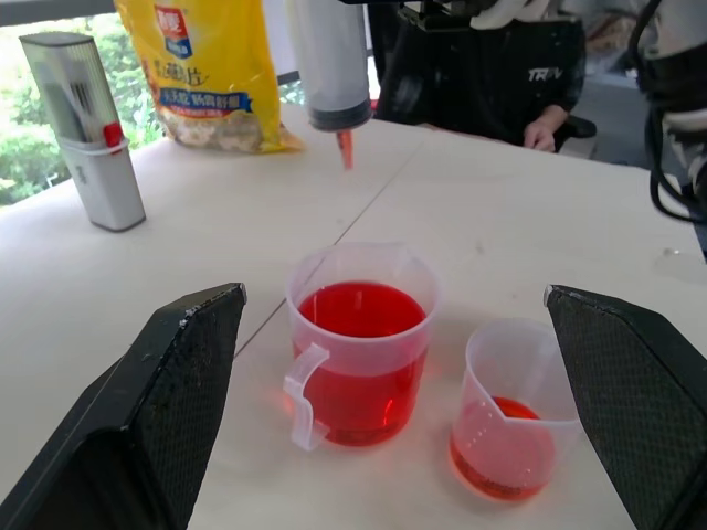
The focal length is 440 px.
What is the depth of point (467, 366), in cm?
23.7
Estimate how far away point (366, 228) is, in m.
0.497
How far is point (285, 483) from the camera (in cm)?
26.7
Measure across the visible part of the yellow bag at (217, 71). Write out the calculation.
Physical span: about 17.2 cm
Edges: (151, 90), (270, 57)
Span in pixels = sqrt((270 - 151)^2 + (90 - 57)^2) = 123 px
